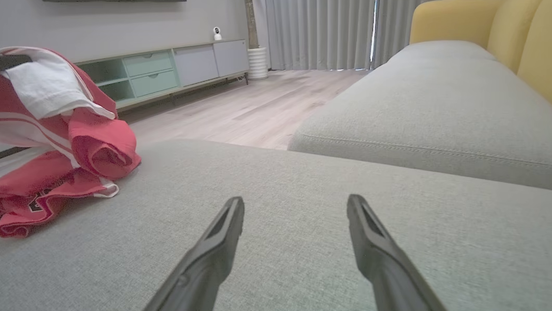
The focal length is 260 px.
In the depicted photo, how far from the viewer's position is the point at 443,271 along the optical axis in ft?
0.485

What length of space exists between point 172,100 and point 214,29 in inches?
42.45

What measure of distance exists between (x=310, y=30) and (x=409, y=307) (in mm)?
4015

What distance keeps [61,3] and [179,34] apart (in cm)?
99.1

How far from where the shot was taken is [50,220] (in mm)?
265

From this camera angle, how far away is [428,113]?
497 millimetres

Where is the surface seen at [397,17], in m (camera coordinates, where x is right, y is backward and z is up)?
(1.435, -3.098, 1.628)

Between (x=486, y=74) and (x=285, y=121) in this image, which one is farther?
(x=285, y=121)

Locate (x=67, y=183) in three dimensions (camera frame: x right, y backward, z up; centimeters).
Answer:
(-24.7, -31.1, -3.4)

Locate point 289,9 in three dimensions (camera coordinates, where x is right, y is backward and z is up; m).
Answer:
(0.191, -3.685, 1.972)

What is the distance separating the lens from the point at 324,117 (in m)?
0.575

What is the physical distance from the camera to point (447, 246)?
0.166 metres

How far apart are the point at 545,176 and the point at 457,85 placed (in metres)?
0.373

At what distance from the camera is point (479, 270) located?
0.144m

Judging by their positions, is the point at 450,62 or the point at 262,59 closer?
the point at 450,62

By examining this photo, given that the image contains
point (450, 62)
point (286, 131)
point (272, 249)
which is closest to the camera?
point (272, 249)

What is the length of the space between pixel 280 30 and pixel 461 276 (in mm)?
4157

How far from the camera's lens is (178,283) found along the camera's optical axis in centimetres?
6.6

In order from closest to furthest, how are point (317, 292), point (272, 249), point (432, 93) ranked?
point (317, 292), point (272, 249), point (432, 93)

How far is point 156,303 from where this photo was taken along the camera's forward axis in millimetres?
60

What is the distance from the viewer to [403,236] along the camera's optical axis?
181mm

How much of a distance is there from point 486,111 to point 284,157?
422 mm

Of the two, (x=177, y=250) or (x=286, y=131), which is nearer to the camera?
(x=177, y=250)
